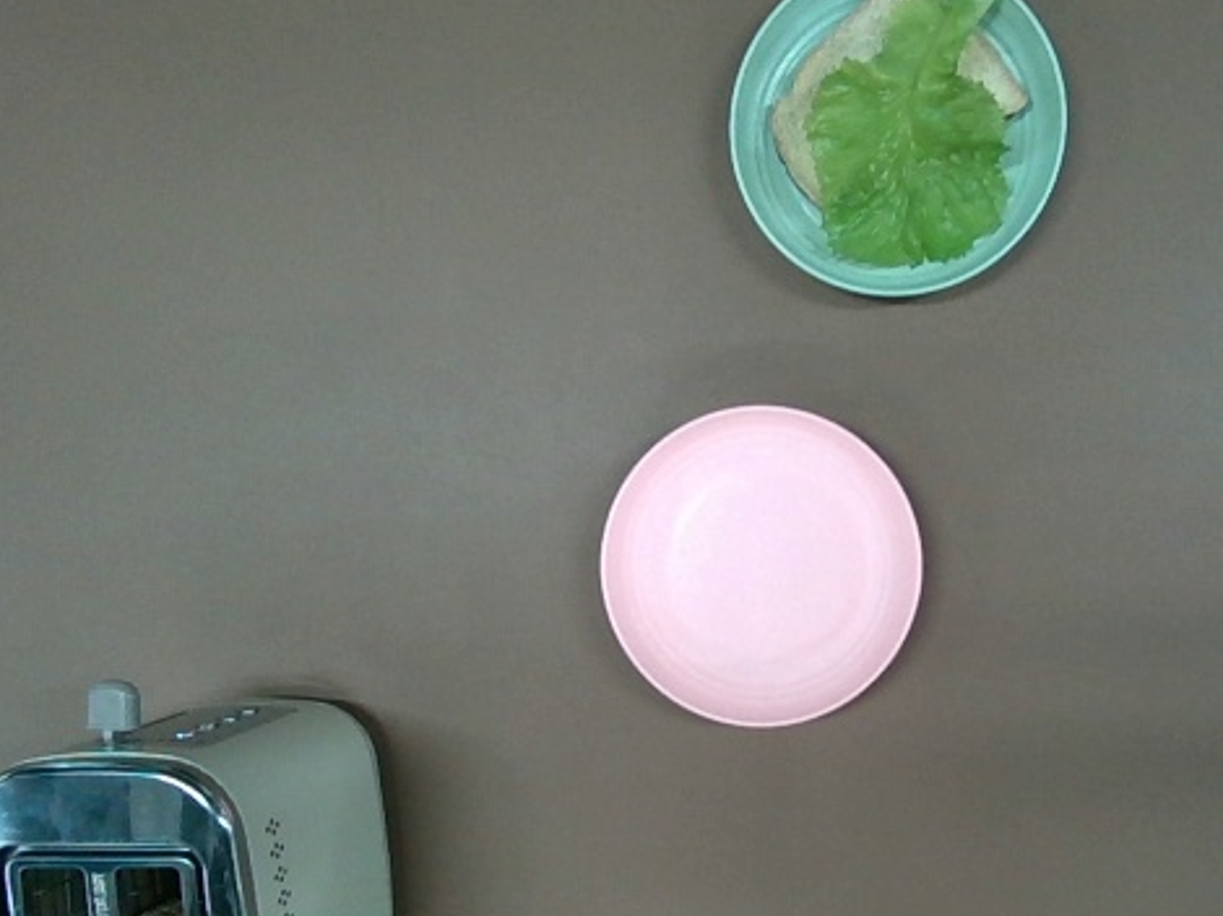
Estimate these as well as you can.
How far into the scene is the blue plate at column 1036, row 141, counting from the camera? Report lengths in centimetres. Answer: 59.9 centimetres
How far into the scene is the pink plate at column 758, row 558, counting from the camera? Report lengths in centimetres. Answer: 64.4 centimetres
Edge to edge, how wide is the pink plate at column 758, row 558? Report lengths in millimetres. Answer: 198 millimetres
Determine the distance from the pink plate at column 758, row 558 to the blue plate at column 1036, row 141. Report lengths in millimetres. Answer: 301 millimetres
